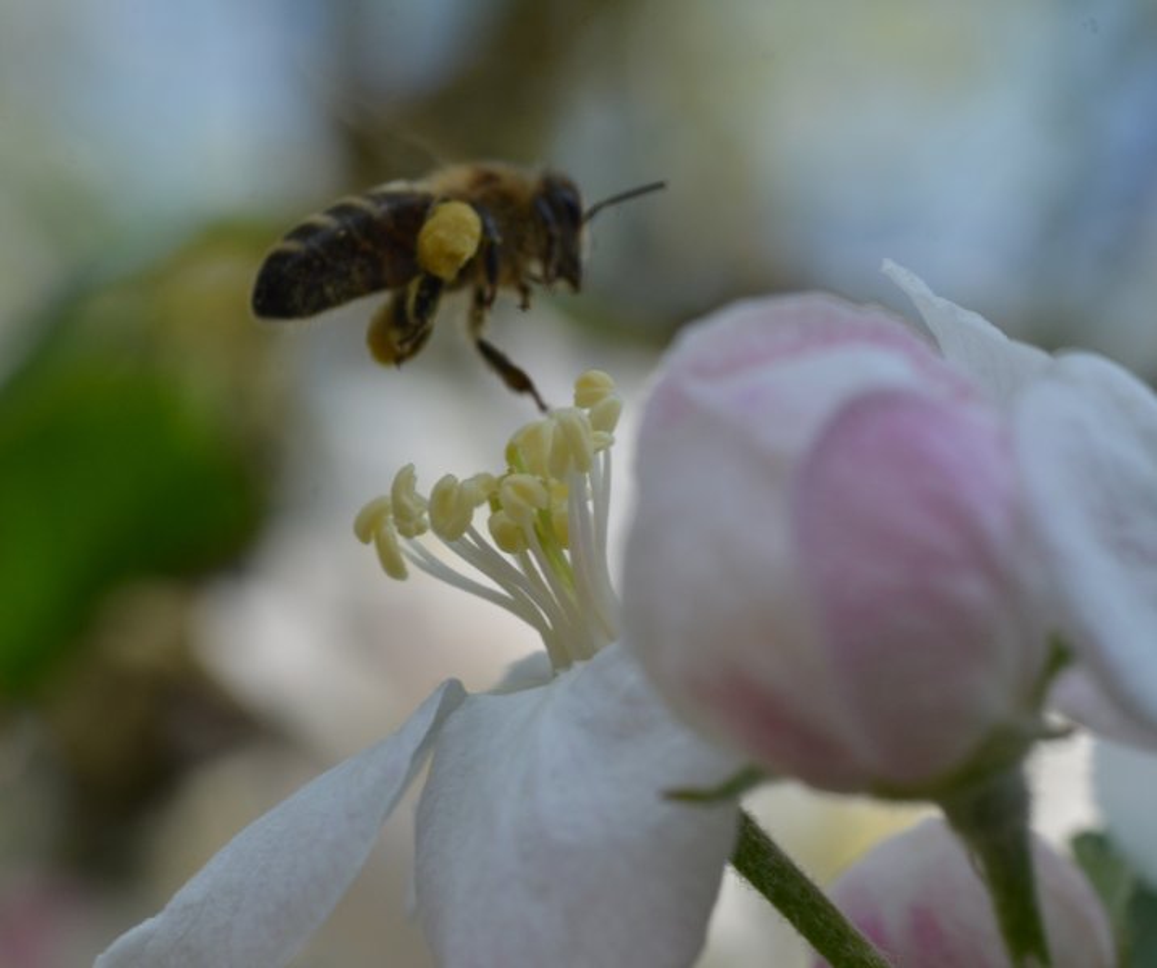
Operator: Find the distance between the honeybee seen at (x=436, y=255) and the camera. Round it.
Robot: About 11 centimeters.
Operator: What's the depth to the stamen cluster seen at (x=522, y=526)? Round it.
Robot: About 10 centimeters.
